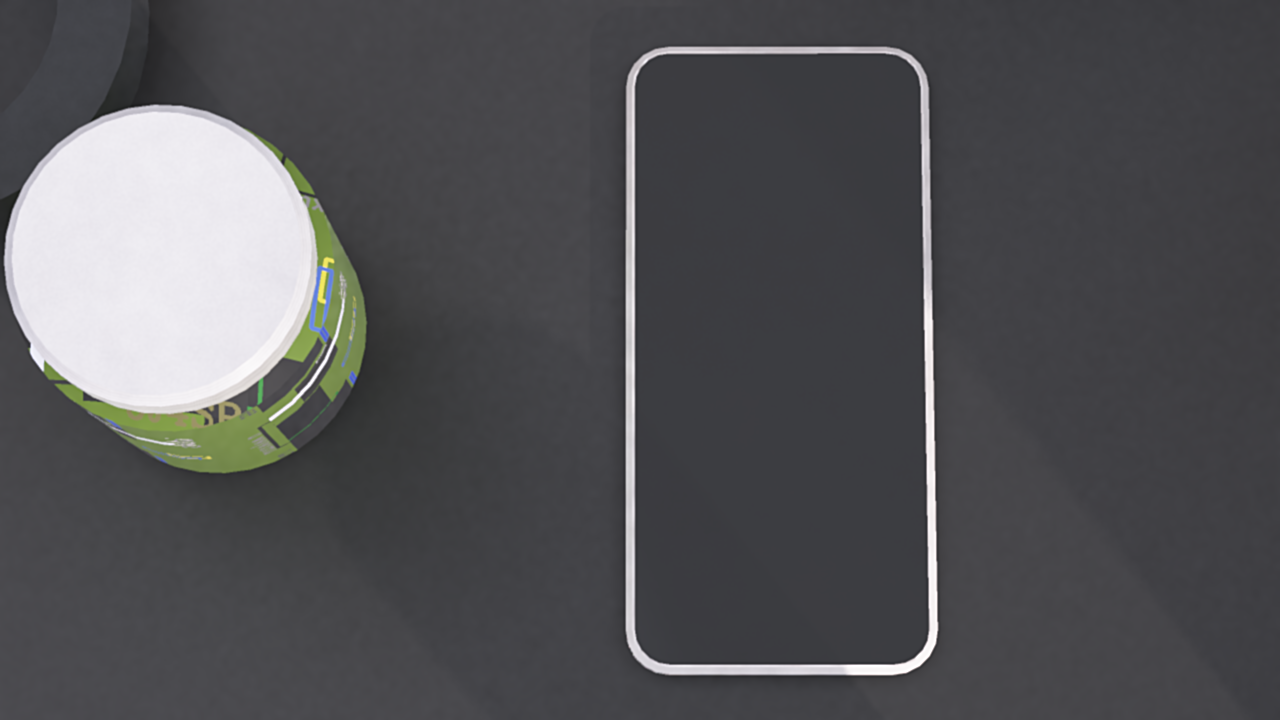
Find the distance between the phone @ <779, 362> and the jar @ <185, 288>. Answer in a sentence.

Between the phone @ <779, 362> and the jar @ <185, 288>, the distance is 15.6 centimetres.

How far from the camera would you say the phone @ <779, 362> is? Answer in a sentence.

Relative to the camera, the phone @ <779, 362> sits at a depth of 68.7 centimetres.

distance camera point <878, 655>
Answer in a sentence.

Along the camera's viewing axis, point <878, 655> is 67.6 centimetres out.

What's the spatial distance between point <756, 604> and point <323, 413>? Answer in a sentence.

A straight line from point <756, 604> to point <323, 413> would be 11.1 centimetres long.

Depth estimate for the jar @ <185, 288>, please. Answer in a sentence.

The distance between the lens and the jar @ <185, 288> is 59.7 centimetres.

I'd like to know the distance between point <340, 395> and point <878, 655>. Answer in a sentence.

A straight line from point <340, 395> to point <878, 655> would be 14.0 centimetres long.

